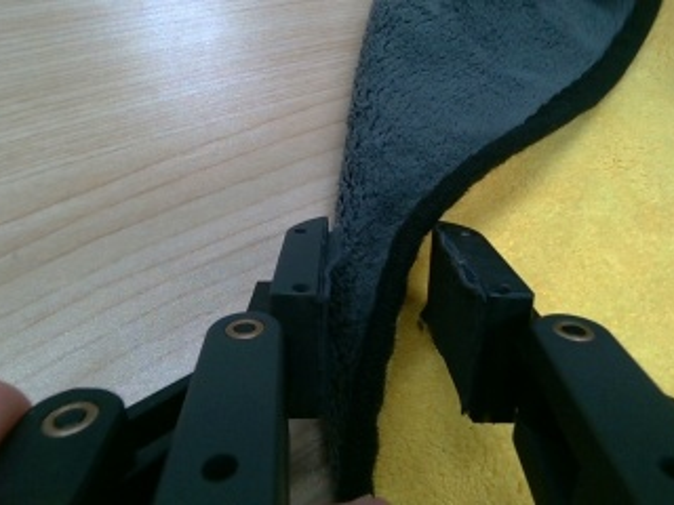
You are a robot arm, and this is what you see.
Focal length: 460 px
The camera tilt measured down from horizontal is 60 degrees.
